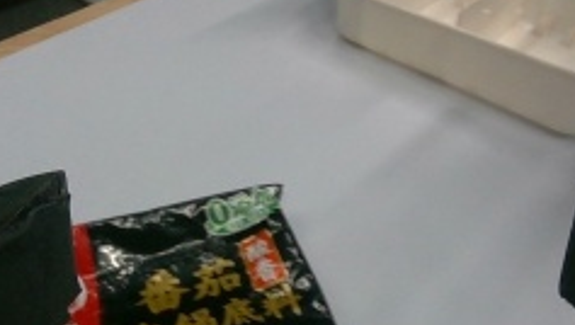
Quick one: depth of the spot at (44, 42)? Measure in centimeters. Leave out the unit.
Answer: 43.1
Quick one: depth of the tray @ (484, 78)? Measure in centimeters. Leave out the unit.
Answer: 37.4
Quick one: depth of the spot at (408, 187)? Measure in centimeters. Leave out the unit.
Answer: 32.5
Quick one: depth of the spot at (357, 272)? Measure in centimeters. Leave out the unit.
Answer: 27.7
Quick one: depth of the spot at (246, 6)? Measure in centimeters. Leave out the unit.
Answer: 49.1
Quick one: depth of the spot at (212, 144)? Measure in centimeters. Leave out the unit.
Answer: 34.8
